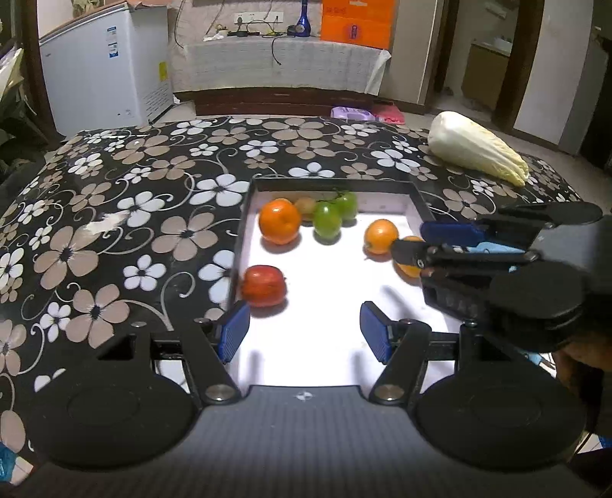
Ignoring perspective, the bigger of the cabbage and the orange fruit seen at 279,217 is the cabbage.
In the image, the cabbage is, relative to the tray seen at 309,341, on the right.
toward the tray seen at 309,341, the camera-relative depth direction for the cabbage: closer
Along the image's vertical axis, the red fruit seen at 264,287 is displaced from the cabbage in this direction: down.
